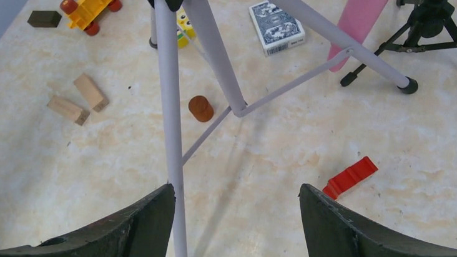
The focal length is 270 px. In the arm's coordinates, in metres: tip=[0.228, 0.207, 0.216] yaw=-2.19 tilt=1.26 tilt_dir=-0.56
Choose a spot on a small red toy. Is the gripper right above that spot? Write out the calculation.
Small red toy: pixel (364, 168)
Going straight down, the gripper lands at: (272, 229)
Gap right in the image ≈ 0.102 m
Gap up in the image ≈ 0.050 m
Image right, in the arm's axes = (cos(yaw), sin(yaw)) = (cos(-2.19), sin(-2.19)) = (-0.580, -0.814)
Image up, in the arm's axes = (-sin(yaw), cos(yaw)) = (0.814, -0.580)
Move = gap right × image right + gap up × image up = 0.102 × (-0.580, -0.814) + 0.050 × (0.814, -0.580) = (-0.018, -0.112) m
Target = tip + move = (0.228, 0.207) + (-0.018, -0.112) = (0.210, 0.095) m
Distance to move = √((-0.018)² + (-0.112)²) = 0.113 m
Lined up (within 0.02 m)? 0.113 ≥ 0.02, so no
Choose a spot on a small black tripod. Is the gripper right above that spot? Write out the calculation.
Small black tripod: pixel (430, 17)
Going straight down, the gripper lands at: (272, 229)
Gap right in the image ≈ 0.191 m
Gap up in the image ≈ 0.209 m
Image right, in the arm's axes = (cos(yaw), sin(yaw)) = (cos(-2.19), sin(-2.19)) = (-0.580, -0.814)
Image up, in the arm's axes = (-sin(yaw), cos(yaw)) = (0.814, -0.580)
Move = gap right × image right + gap up × image up = 0.191 × (-0.580, -0.814) + 0.209 × (0.814, -0.580) = (0.059, -0.277) m
Target = tip + move = (0.228, 0.207) + (0.059, -0.277) = (0.287, -0.070) m
Distance to move = √(0.059² + (-0.277)²) = 0.283 m
Lined up (within 0.02 m)? 0.283 ≥ 0.02, so no
